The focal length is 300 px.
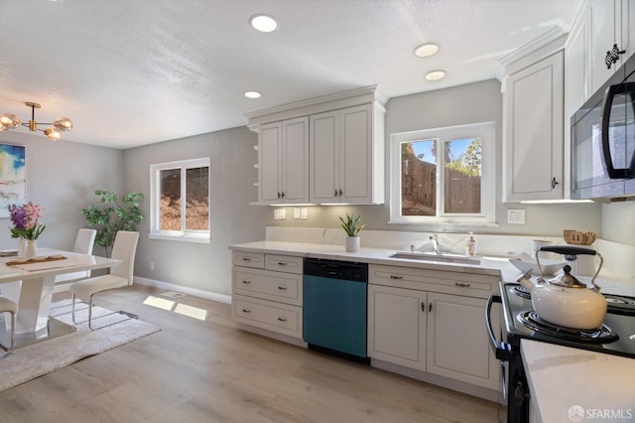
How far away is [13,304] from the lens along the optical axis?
8.29ft

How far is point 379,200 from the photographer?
2.88m

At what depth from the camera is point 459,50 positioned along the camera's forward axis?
2078 mm

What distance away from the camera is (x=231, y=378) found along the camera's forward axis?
2.29 metres

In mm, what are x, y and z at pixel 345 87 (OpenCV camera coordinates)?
(255, -1113, 2727)

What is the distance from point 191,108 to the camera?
10.8 ft

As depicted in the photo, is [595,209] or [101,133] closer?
[595,209]

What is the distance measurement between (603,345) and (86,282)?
3981 millimetres

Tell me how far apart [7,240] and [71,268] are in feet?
8.61

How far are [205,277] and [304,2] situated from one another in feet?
12.3

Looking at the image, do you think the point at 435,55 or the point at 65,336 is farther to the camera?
the point at 65,336

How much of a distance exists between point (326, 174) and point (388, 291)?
4.14ft

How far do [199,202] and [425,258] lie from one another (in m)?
3.38

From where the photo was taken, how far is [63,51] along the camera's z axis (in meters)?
2.11

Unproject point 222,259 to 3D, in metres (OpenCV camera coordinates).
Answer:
(-1.31, 0.67, 4.19)

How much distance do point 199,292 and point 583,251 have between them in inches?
170

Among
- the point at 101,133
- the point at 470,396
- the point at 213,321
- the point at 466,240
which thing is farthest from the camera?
the point at 101,133

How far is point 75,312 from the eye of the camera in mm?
3621

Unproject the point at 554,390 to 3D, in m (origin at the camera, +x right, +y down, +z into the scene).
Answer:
(0.50, 0.38, 0.64)

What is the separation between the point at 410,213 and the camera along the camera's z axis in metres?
2.96

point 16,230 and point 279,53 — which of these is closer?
point 279,53

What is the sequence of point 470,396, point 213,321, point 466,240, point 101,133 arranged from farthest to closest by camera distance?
1. point 101,133
2. point 213,321
3. point 466,240
4. point 470,396

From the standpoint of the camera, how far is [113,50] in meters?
2.09
